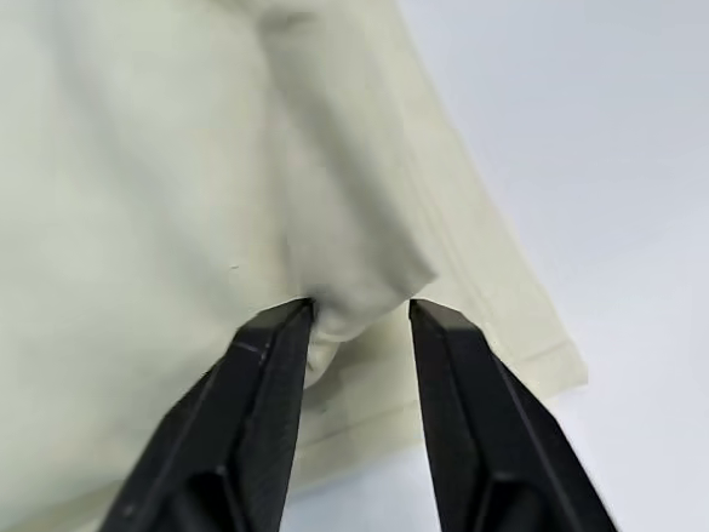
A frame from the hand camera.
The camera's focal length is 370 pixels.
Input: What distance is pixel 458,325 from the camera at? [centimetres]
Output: Approximately 7.4 centimetres.
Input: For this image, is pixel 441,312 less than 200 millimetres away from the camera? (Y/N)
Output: Y.
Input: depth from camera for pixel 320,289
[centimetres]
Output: Somewhere near 9.1 centimetres.
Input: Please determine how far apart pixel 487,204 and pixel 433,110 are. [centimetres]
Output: ~3.6 centimetres
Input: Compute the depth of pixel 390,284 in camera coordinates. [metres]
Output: Around 0.093 metres.
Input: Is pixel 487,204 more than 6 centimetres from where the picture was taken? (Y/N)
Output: Y.
